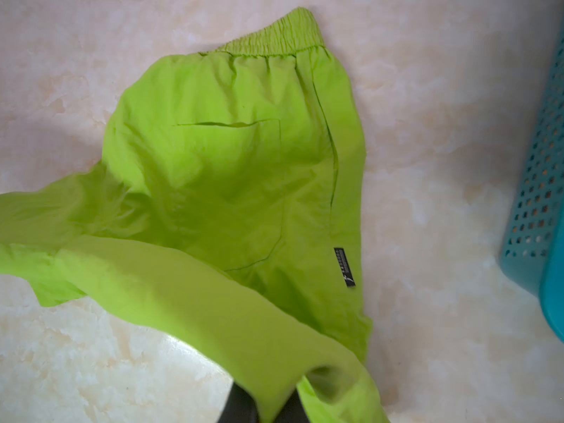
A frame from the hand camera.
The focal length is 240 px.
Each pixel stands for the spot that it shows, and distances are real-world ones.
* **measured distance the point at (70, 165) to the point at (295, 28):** 38 cm
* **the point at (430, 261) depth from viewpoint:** 26 cm
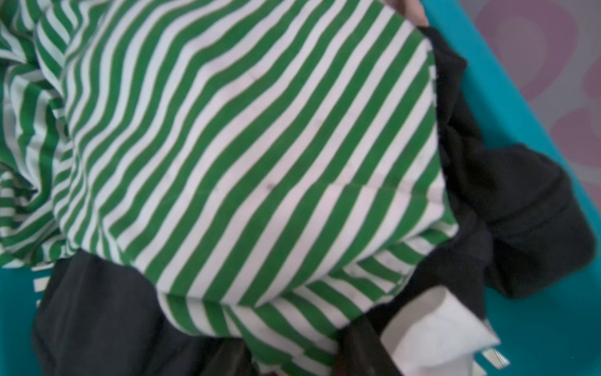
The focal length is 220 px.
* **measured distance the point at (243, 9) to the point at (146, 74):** 4 cm
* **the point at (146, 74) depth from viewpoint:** 7 cm
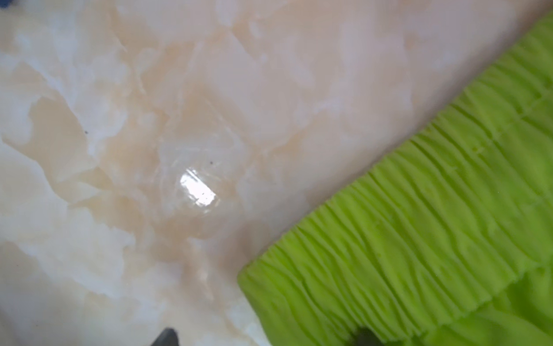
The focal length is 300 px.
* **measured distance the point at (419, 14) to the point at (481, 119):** 3 cm
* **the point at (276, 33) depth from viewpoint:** 9 cm
